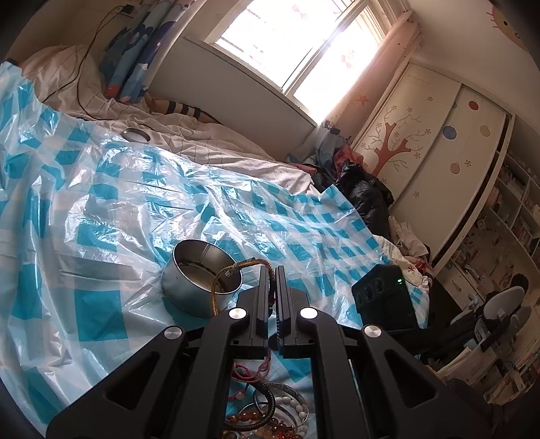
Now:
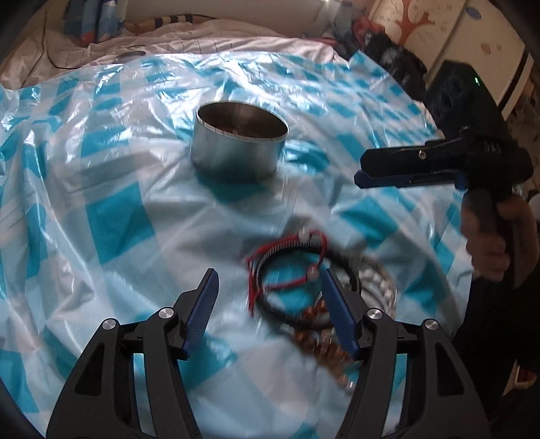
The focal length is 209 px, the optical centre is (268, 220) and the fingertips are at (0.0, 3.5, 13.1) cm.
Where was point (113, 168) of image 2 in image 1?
[101, 269]
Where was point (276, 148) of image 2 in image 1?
[228, 298]
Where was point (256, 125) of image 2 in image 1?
[218, 268]
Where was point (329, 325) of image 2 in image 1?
[248, 428]
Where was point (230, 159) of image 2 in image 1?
[190, 299]
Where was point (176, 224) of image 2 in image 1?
[144, 336]
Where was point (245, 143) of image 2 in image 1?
[203, 291]
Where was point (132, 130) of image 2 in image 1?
[121, 236]
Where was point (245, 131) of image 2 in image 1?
[208, 273]
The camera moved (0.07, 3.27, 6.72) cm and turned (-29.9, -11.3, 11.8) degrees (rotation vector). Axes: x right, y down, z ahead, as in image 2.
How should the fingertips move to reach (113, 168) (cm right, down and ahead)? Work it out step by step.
Match in image 1: (101, 269)
Lens distortion: large, but it mostly cancels out here
With the camera's turn undone = (101, 269) rotated by (29.9, 11.3, -11.8) degrees = (163, 184)
Parallax in x = 163 - 113 = 50 px
Pixels from centre = 163 - 268 = -105 px
Depth = (focal length * move right - pixels from centre * move ahead) / parallax = (209 * 0.07 - (-105) * 6.72) / 50 = (14.63 - (-705.6)) / 50 = 720.23 / 50 = 14.4 cm
Right of the camera ≈ -13.9 cm
Down from the camera ≈ -4.7 cm
From the fingertips = (right, down, depth) - fingertips = (-13.9, -4.7, 14.4) - (0.0, 3.5, 13.1) = (-13.9, -8.2, 1.3) cm
Would the fingertips close on that exact spot? no
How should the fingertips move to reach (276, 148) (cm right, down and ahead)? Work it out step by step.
Match in image 1: (228, 298)
Lens distortion: too large to triangulate
Depth by eye ≈ 18.7 cm
Right of the camera ≈ 0.7 cm
Down from the camera ≈ -6.8 cm
From the fingertips = (right, down, depth) - fingertips = (0.7, -6.8, 18.7) - (0.0, 3.5, 13.1) = (0.7, -10.3, 5.6) cm
Would the fingertips close on that exact spot? no
